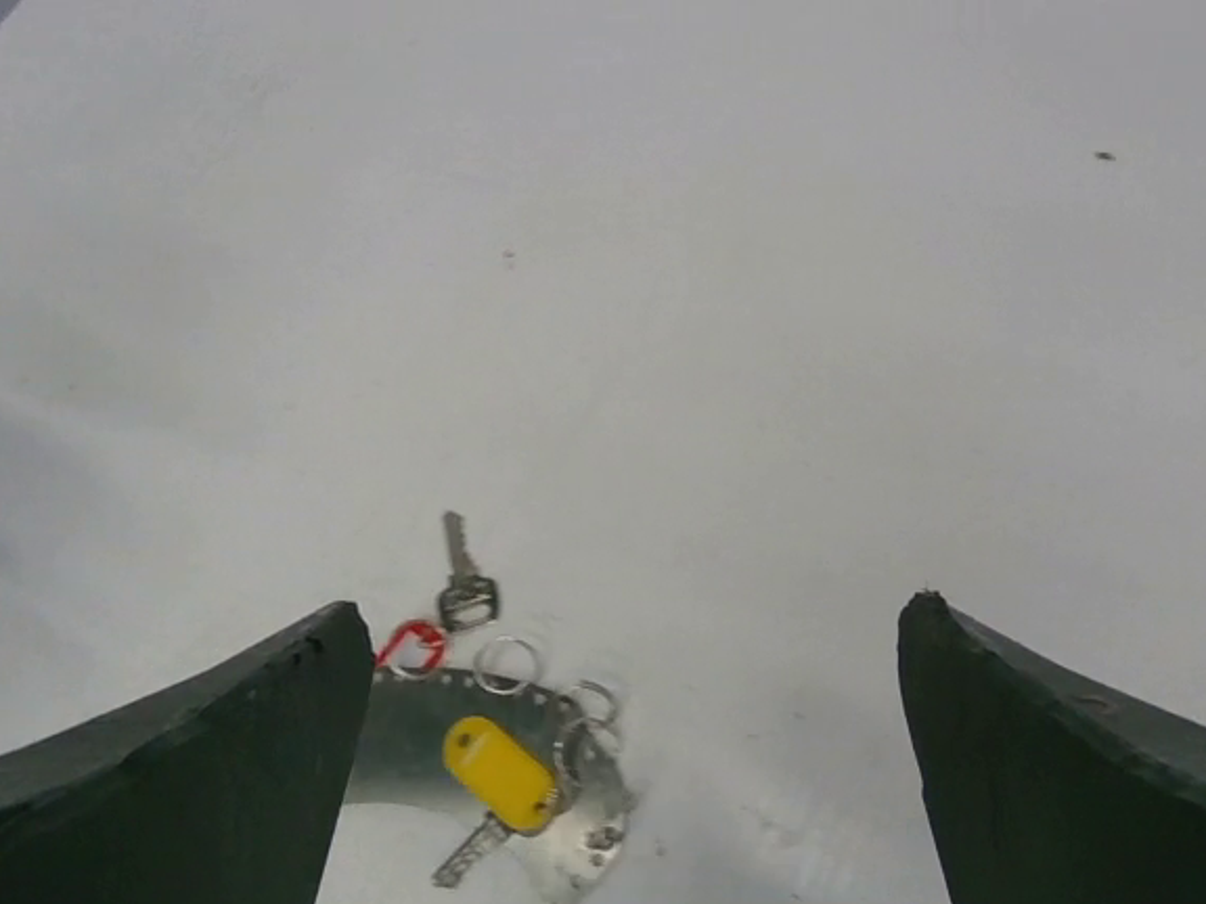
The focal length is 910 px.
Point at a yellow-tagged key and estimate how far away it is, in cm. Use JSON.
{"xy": [493, 766], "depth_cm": 31.2}
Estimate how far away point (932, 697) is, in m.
0.131
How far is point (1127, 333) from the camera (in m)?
0.328
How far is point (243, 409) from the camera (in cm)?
41.8
